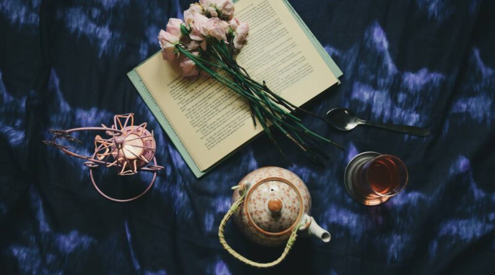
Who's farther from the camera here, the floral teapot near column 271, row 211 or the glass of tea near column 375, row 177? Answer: the glass of tea
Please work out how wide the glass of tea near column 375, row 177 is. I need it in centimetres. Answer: 7.8 cm
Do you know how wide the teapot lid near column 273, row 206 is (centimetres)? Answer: 7.8 cm
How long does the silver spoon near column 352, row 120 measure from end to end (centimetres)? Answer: 16.5 cm
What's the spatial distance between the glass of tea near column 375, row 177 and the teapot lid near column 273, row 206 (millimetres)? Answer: 199 mm
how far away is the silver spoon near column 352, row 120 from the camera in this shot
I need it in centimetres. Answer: 79.1 cm
